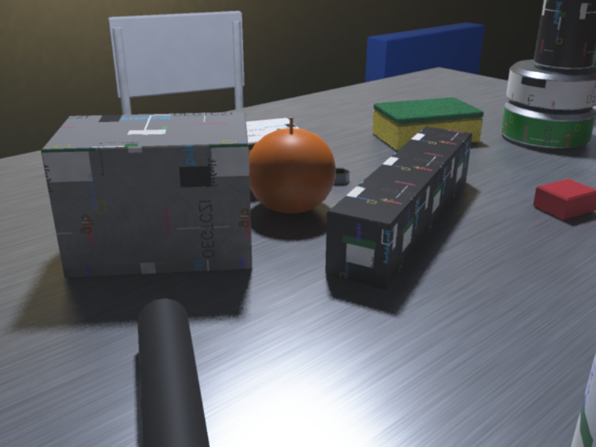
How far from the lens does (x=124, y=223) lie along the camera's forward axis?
1.186 feet

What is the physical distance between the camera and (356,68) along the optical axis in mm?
2937

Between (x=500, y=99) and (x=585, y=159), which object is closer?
(x=585, y=159)

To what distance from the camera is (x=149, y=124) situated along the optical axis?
0.382 meters

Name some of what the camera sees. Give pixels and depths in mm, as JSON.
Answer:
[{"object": "sponge", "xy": [422, 114], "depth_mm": 587}, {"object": "nut", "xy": [341, 176], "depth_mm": 508}]

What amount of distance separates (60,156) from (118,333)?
0.338 feet

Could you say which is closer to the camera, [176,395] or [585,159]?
[176,395]

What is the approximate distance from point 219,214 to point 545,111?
0.371 meters

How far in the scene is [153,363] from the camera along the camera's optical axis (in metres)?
0.264

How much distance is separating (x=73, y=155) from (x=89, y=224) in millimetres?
43

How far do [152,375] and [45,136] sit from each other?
246.7cm

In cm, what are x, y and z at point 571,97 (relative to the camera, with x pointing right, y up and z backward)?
(25.4, 11.6, -57.2)

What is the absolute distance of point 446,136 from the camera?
0.489 metres

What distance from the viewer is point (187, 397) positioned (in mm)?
245

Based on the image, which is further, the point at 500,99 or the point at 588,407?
the point at 500,99

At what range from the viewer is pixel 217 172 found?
0.354 metres

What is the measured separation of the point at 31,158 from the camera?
0.566 m

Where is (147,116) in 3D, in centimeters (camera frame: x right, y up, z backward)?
(-9.7, 6.9, -39.7)
